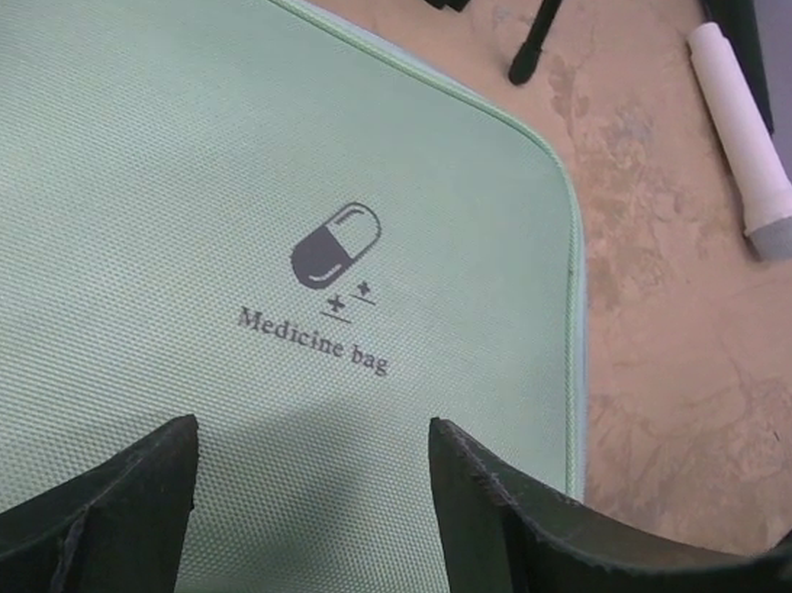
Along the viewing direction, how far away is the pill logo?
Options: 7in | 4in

7in

